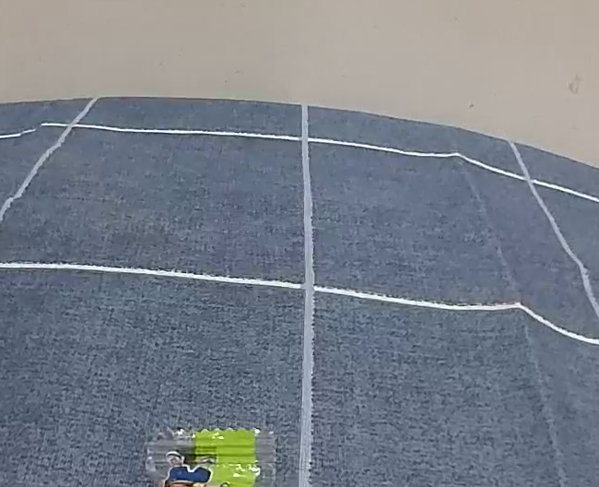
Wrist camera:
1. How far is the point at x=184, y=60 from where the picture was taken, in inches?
13
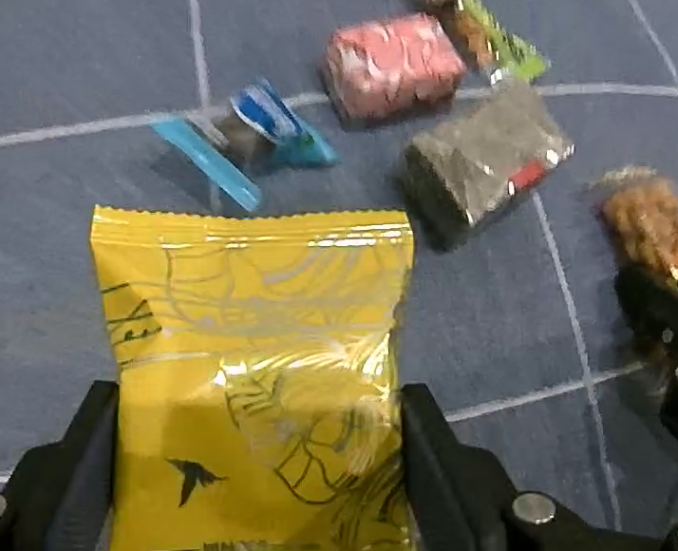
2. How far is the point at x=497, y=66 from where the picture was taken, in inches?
9
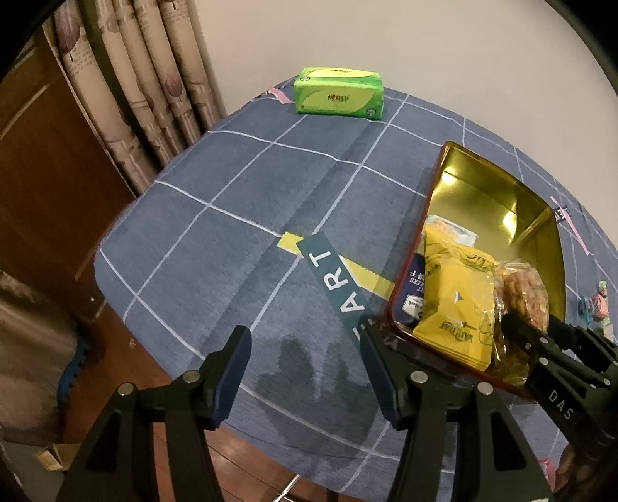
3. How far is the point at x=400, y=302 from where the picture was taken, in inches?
6
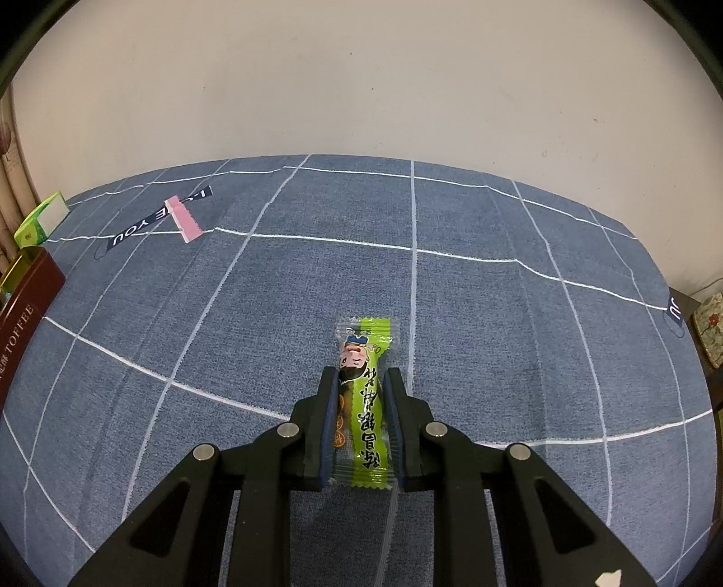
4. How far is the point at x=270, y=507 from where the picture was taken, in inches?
2
